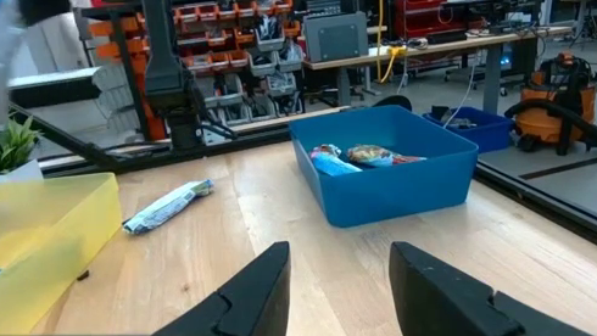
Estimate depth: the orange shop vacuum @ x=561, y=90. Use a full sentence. Judging by eye, the orange shop vacuum @ x=561, y=90 is 2.32 metres from the camera.
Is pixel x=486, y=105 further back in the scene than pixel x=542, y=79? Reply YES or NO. YES
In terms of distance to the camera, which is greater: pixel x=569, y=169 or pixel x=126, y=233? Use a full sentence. From the camera's viewpoint, the farther of pixel x=569, y=169 and pixel x=126, y=233 is pixel x=569, y=169.
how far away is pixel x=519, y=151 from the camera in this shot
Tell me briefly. The depth of pixel x=519, y=151 is 2.56 metres.
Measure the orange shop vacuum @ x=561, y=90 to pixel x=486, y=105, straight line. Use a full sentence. The distance separating the orange shop vacuum @ x=561, y=90 and pixel x=486, y=105 is roughly 0.66 metres.
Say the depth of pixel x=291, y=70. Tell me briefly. Along the camera's viewing axis, pixel x=291, y=70 is 2.15 metres out.
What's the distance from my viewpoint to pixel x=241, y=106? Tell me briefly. The range from the camera to pixel x=241, y=106 is 2.19 metres.
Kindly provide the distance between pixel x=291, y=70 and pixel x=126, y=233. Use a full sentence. Taking depth into account, pixel x=291, y=70 and pixel x=126, y=233 are 1.77 metres apart.
